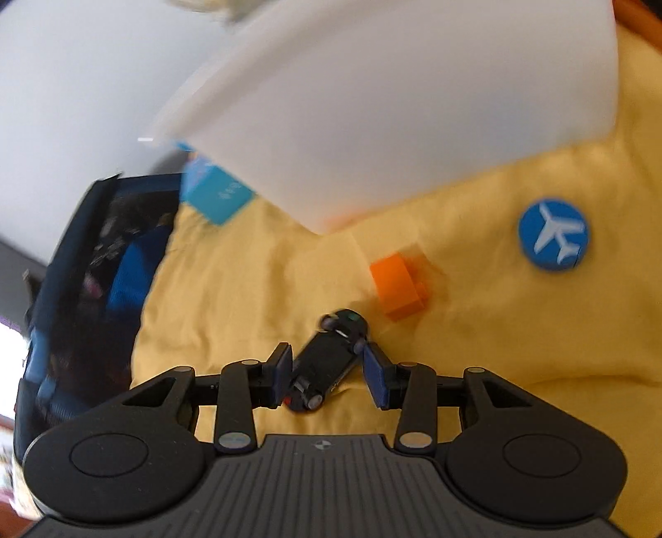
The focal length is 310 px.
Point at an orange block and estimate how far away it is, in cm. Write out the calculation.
Position in the image: (403, 296)
Endpoints: (387, 257), (410, 314)
Size in the image = sqrt((410 - 387)**2 + (314 - 257)**2) = 61 px
Actual size ~ 3.2 cm
Distance = focal length * actual size / size in the image = 310 * 3.2 / 61 = 16.3 cm
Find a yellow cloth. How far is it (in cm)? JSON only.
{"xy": [578, 337], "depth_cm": 9.7}
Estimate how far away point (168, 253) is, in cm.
34.8
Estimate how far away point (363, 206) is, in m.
0.188
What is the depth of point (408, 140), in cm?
14.0
